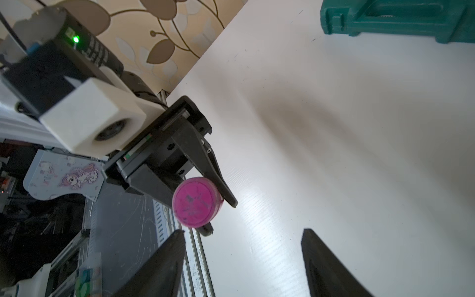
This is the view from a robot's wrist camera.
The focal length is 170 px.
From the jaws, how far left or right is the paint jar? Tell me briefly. Looks like 1.4 inches to the left.
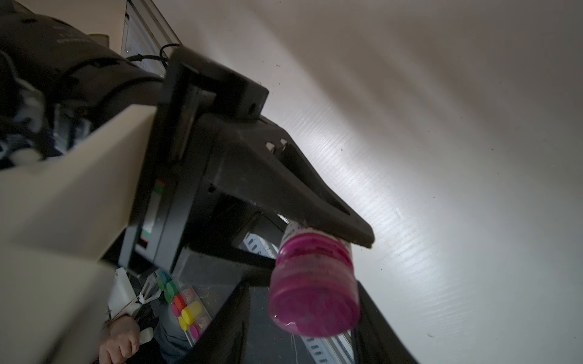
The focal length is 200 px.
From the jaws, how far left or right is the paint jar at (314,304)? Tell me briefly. Looks like 0.3 inches to the right.
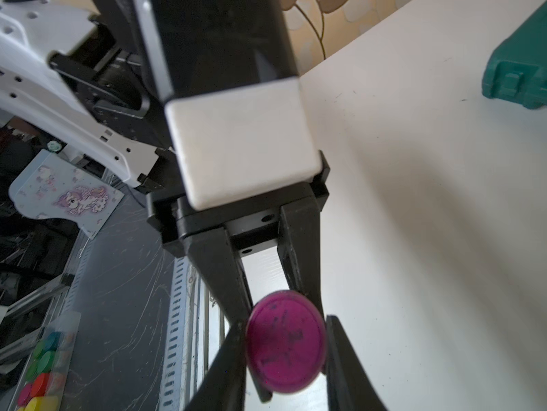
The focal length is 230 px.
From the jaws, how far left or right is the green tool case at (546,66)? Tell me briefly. Looks like 11.0 inches to the right.
